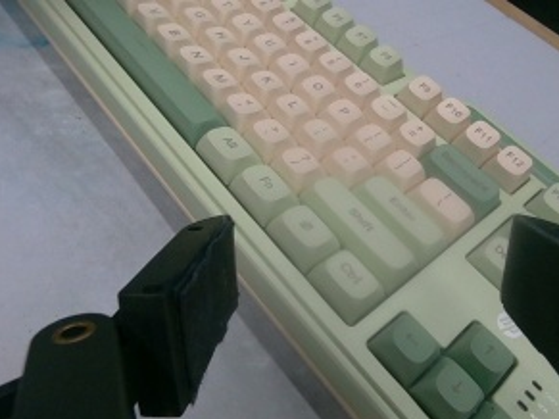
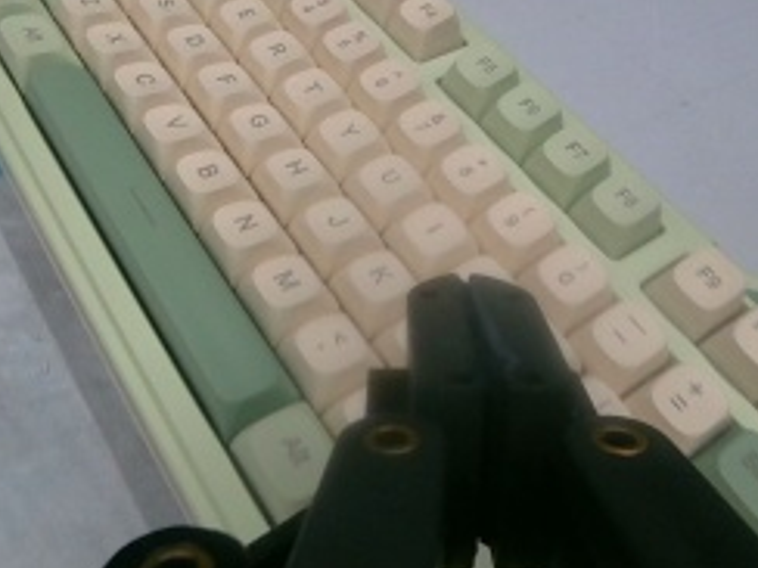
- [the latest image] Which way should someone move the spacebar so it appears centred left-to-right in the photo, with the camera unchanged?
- Right.
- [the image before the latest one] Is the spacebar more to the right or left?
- Left.
